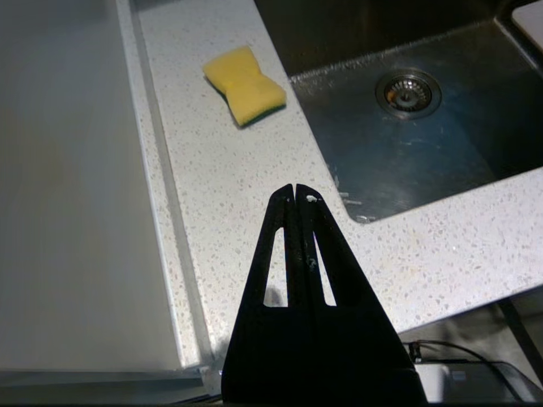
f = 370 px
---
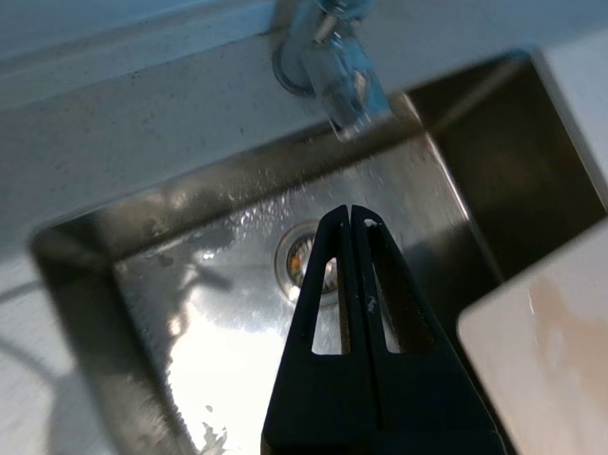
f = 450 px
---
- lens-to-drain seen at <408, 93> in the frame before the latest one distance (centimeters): 67.9
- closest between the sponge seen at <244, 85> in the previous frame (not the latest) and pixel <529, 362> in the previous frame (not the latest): sponge seen at <244, 85> in the previous frame (not the latest)
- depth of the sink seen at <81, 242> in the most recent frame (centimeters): 41.6
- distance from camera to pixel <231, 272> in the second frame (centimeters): 58.1
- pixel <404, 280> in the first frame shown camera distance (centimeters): 31.8
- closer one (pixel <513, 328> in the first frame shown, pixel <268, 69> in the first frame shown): pixel <268, 69> in the first frame shown
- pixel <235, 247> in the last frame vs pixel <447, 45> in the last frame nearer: pixel <447, 45> in the last frame
